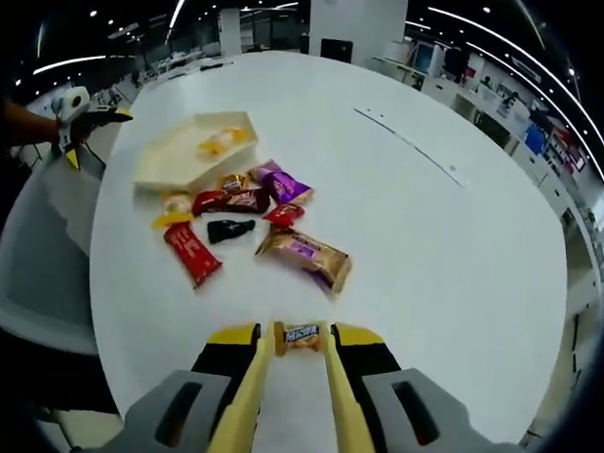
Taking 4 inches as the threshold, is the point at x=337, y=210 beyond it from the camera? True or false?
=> True
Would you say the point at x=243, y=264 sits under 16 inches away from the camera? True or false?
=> True
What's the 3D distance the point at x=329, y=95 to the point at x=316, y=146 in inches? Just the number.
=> 11.7
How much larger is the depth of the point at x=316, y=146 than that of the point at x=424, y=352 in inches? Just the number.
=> 6.7
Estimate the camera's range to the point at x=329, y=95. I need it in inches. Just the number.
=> 18.9
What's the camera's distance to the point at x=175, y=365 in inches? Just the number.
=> 4.8
